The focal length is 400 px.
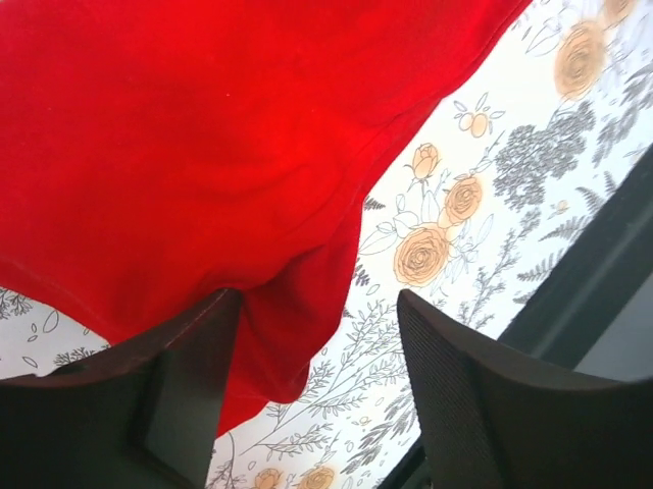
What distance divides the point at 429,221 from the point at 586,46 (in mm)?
138

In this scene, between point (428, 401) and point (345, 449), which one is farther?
point (345, 449)

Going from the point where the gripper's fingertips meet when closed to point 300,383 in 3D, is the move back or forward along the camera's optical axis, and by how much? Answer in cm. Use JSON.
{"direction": "forward", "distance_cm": 2.4}

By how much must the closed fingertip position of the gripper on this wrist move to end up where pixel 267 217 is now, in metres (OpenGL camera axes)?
(-0.018, 0.030, -0.003)

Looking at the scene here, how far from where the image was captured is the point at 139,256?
0.138 metres

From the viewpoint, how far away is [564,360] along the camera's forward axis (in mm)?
352

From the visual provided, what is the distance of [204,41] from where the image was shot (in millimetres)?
122

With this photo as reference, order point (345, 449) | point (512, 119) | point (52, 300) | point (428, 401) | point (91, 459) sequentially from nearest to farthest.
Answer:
point (91, 459), point (428, 401), point (52, 300), point (512, 119), point (345, 449)

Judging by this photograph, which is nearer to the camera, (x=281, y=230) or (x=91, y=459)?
(x=91, y=459)

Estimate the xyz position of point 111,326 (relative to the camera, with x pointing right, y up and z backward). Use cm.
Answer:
(-7.5, -2.8, -14.4)

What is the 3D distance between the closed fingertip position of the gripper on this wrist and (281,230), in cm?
2.9

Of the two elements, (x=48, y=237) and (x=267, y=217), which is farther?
(x=267, y=217)

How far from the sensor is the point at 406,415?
11.37 inches

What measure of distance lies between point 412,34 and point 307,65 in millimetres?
49

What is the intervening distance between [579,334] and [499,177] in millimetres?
198

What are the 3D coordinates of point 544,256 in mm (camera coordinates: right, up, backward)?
(163, -6, -286)

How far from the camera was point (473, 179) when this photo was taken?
0.765 feet

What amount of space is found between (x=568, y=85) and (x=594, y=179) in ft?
0.257

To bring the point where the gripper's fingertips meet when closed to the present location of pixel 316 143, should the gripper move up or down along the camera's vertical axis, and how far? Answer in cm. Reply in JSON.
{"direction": "up", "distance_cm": 5.8}

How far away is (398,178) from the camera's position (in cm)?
21.2

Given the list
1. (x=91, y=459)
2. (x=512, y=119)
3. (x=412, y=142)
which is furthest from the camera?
(x=512, y=119)

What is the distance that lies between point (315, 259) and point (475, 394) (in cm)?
9.7

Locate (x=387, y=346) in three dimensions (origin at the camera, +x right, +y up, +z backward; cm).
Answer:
(4.4, -6.3, -25.4)

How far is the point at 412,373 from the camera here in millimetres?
125

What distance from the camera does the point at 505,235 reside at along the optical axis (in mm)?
261

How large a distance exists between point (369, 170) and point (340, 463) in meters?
0.211

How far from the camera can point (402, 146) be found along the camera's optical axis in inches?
7.64
